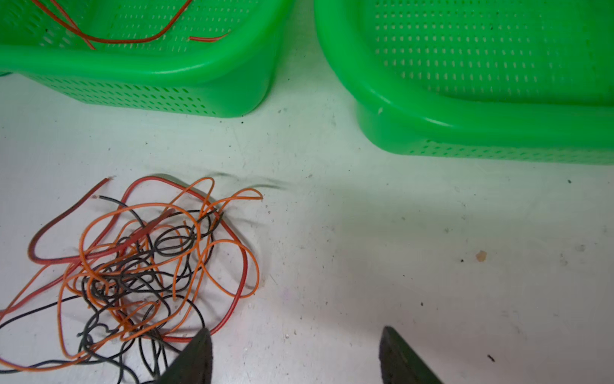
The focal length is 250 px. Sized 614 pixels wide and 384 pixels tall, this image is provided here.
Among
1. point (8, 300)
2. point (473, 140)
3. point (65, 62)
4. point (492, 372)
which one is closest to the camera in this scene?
point (473, 140)

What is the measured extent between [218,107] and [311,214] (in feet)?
0.342

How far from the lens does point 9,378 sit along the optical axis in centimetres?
17.4

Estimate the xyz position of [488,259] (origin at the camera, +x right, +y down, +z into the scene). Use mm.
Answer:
(124, 44, 182)

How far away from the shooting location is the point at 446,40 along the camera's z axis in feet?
0.736

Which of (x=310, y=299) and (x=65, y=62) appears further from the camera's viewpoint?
(x=310, y=299)

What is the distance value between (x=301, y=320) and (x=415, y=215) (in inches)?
4.31

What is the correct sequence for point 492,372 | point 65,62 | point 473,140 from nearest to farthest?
point 473,140 < point 65,62 < point 492,372

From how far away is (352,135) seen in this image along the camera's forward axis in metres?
0.212

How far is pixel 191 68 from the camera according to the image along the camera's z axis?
0.400 feet

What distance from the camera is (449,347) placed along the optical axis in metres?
0.169

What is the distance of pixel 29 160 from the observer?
22.4cm

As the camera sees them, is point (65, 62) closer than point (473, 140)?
No

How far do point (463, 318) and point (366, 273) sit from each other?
0.067 metres

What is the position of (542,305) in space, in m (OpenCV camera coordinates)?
(0.152, 0.069, 0.173)

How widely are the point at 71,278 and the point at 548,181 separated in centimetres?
37.0

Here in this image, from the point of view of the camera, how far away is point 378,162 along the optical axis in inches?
8.08

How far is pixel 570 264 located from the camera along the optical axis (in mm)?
179

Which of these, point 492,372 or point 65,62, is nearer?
point 65,62

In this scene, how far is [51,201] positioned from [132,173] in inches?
3.04

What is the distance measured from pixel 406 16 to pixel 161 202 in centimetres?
25.7

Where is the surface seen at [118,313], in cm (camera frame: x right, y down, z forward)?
(-13.8, 8.3, 17.5)

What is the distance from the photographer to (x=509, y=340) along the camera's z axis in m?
0.169
